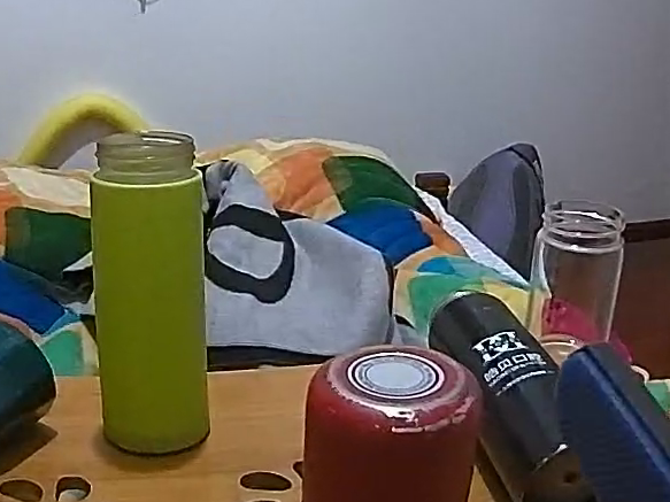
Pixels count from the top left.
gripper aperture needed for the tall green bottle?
around 6.0 centimetres
